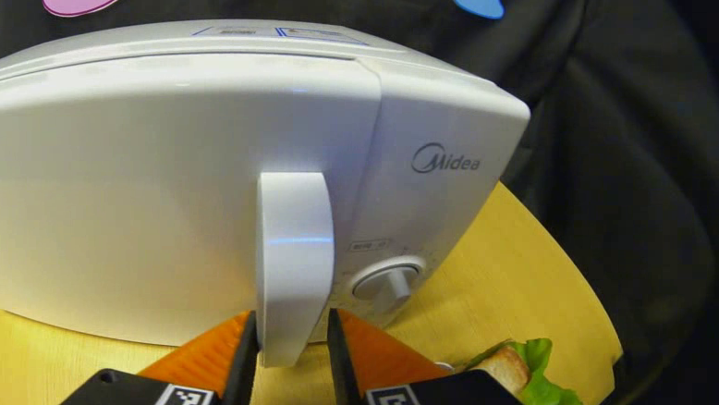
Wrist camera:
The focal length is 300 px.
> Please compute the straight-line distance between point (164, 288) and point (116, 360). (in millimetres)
143
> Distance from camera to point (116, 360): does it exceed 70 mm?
Yes
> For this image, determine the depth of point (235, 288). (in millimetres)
125
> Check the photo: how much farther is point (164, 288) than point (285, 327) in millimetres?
21
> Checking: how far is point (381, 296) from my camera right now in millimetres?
152
